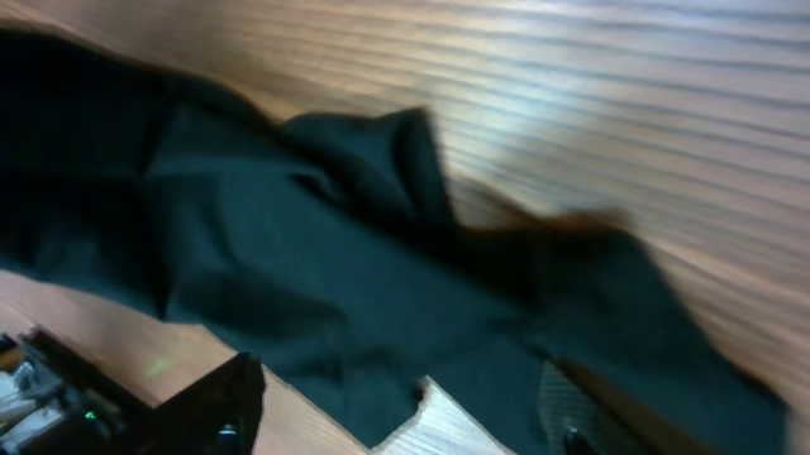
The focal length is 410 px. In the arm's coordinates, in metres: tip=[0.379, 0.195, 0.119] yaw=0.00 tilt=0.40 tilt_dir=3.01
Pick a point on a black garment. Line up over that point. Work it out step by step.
Black garment: at (262, 229)
Where the gripper would land: (501, 208)
Error right in the picture ≈ -0.132 m
Error up in the picture ≈ -0.023 m
Picture right, in the arm's axes = (cos(yaw), sin(yaw)) = (cos(0.00), sin(0.00)) = (1.000, 0.000)
Picture up, in the arm's axes = (-sin(yaw), cos(yaw)) = (0.000, 1.000)
Move = error right · picture right + error up · picture up = -0.132 · (1.000, 0.000) + (-0.023) · (0.000, 1.000) = (-0.132, -0.023) m
Goal = tip + move = (0.379, 0.195) + (-0.132, -0.023) = (0.247, 0.172) m
Length of the move = √((-0.132)² + (-0.023)²) = 0.134 m
Lined up to begin with (within 0.02 m)? 0.134 ≥ 0.02, so no
